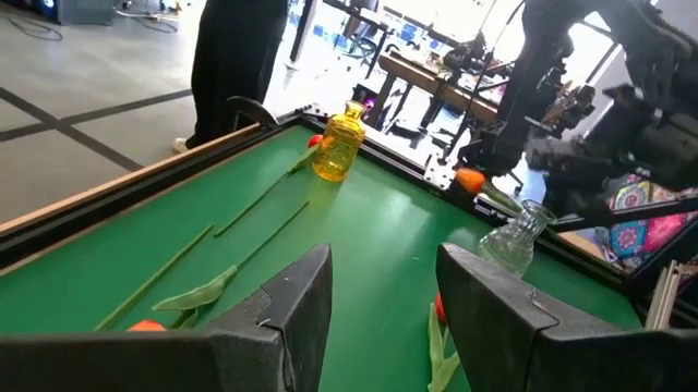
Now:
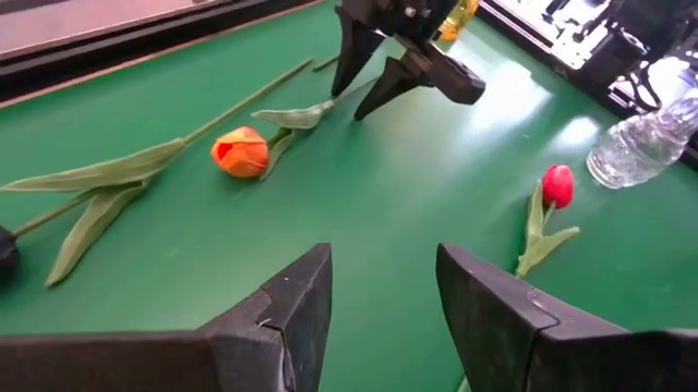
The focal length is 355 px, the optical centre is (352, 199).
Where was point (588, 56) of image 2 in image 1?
[452, 176]
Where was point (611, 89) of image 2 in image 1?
[475, 202]
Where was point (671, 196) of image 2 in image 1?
[541, 285]
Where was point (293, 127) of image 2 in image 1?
[195, 307]
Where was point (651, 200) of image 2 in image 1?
hidden
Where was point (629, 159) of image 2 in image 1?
[499, 266]
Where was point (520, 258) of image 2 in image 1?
[429, 387]
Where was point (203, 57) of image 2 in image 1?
[97, 245]
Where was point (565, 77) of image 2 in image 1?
[439, 196]
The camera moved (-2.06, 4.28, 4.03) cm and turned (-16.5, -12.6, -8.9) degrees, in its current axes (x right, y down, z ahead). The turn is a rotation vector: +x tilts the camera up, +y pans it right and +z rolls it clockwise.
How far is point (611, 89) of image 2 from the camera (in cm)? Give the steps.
In image 1: (475, 202)
Lens distortion: small
With the camera's turn undone = (475, 202) rotated by (16.5, 12.6, 8.9) degrees = (584, 121)
Parallax in y = 121 - 89 = 32 px
Pixels from centre = 121 - 199 = -78 px
Depth = (focal length * move down - pixels from centre * move ahead) / parallax = (355 * 4.28 - (-78) * 4.03) / 32 = (1519.4 - (-314.34)) / 32 = 1833.74 / 32 = 57.3 cm
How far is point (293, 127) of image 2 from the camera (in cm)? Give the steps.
In image 1: (195, 307)
Lens distortion: small
With the camera's turn undone = (195, 307) rotated by (16.5, 12.6, 8.9) degrees = (280, 181)
Parallax in y = 181 - 127 = 54 px
Pixels from centre = 181 - 199 = -18 px
Depth = (focal length * move down - pixels from centre * move ahead) / parallax = (355 * 4.28 - (-18) * 4.03) / 54 = (1519.4 - (-72.54)) / 54 = 1591.94 / 54 = 29.5 cm
